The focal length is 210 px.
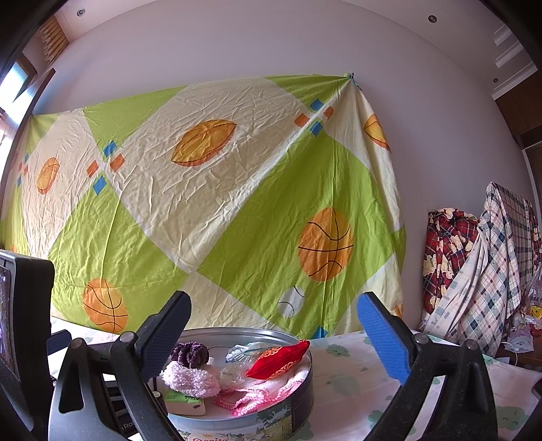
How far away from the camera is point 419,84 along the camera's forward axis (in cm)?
60.1

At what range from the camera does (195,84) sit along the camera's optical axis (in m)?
0.450

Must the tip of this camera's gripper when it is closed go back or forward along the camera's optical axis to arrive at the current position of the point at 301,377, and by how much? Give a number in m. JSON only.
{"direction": "forward", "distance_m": 0.064}

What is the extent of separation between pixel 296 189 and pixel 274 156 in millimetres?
91

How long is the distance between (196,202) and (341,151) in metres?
0.379

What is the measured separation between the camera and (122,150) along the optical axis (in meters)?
0.394

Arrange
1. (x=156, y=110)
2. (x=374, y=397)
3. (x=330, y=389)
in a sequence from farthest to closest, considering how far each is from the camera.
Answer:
1. (x=156, y=110)
2. (x=330, y=389)
3. (x=374, y=397)

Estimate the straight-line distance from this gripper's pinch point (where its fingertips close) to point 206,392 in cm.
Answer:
17.4

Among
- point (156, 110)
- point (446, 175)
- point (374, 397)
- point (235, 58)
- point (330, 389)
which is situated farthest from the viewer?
point (446, 175)

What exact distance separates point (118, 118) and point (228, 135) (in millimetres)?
350

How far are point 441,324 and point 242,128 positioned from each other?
0.739m

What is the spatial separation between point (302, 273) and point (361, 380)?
263 millimetres

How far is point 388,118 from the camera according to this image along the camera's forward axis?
540mm

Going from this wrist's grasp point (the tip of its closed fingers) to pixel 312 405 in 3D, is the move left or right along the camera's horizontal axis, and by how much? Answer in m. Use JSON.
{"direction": "right", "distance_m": 0.051}

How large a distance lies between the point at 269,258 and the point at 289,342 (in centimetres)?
18.9

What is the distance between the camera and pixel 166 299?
40.4cm

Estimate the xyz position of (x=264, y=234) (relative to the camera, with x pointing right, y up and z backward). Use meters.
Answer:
(-0.019, -0.003, -0.459)

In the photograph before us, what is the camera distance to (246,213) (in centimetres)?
43.6

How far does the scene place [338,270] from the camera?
1.530 feet

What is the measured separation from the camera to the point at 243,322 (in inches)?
17.24

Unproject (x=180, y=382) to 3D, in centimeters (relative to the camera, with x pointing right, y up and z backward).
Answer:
(-10.7, -17.2, -17.7)

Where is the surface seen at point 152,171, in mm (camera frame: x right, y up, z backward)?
(-278, 142, -404)

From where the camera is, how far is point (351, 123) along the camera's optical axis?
0.504 m

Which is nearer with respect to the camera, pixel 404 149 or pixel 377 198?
pixel 377 198

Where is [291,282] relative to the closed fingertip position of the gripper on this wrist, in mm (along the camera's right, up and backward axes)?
(39, -72, -322)

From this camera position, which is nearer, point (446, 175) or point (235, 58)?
point (235, 58)
